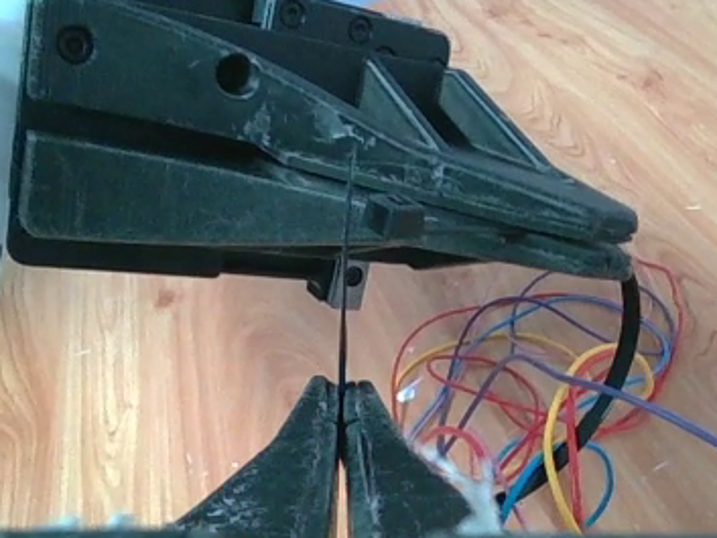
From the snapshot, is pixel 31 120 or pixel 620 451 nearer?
pixel 31 120

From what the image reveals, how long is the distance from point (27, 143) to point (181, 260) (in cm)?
4.7

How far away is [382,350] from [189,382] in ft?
0.338

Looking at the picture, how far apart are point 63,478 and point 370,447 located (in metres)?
0.320

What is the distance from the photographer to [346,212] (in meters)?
0.154

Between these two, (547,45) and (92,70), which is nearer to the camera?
(92,70)

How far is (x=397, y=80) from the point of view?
0.195 metres

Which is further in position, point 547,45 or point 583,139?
point 547,45

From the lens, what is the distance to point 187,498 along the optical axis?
35.4 cm

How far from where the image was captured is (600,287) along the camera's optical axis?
0.399 meters

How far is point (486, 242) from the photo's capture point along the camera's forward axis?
148 mm

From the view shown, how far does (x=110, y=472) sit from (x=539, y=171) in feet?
0.953

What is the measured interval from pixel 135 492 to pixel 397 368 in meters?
0.137

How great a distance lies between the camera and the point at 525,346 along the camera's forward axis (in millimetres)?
381

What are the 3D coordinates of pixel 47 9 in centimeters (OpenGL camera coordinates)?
(-5.8, 4.9, -14.8)

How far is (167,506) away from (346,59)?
24.2 centimetres

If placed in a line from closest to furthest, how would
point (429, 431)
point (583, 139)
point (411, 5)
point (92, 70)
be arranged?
point (92, 70) → point (429, 431) → point (583, 139) → point (411, 5)

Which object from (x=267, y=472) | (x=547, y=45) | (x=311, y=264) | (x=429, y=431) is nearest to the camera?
(x=267, y=472)

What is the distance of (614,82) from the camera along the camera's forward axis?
0.547m

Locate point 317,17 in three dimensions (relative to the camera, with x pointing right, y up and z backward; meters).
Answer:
(-0.010, 0.060, -0.190)

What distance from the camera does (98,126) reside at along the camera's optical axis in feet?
0.509

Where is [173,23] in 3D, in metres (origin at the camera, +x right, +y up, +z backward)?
(-0.035, 0.046, -0.150)

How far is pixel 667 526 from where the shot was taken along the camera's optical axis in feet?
0.968
